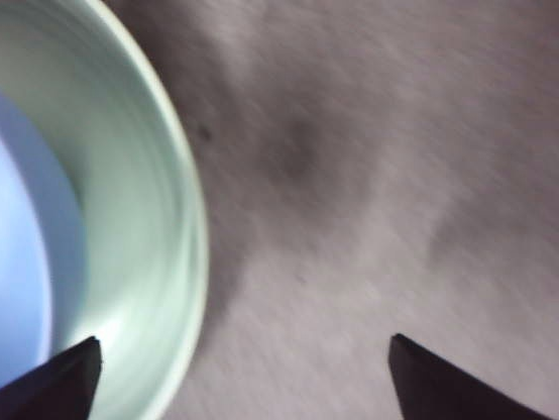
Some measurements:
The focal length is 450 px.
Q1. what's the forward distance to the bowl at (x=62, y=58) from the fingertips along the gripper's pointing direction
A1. 0.073 meters

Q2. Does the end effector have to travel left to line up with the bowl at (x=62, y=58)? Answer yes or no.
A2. Yes

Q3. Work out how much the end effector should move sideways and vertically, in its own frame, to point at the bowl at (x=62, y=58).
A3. Left 0.066 meters and up 0.074 meters

